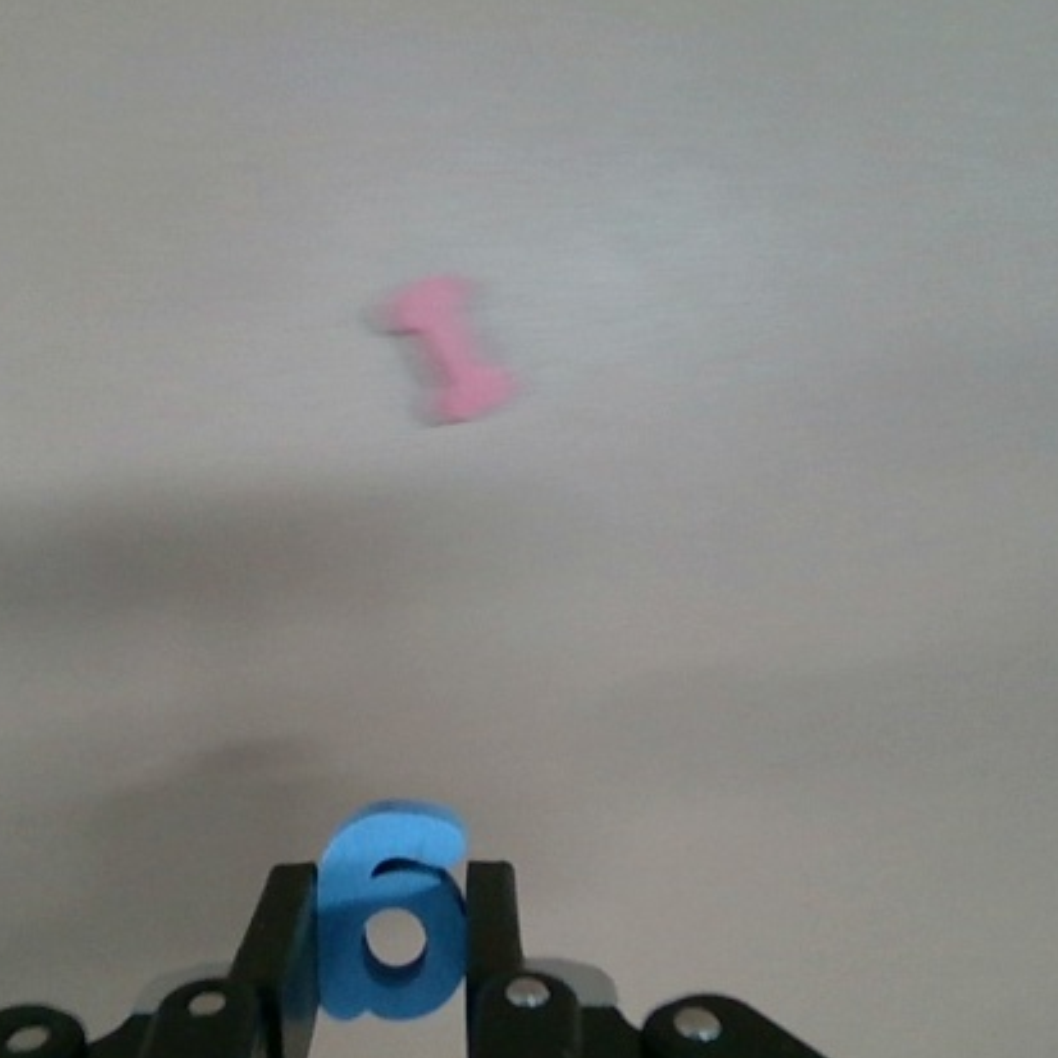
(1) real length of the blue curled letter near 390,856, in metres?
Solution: 0.032
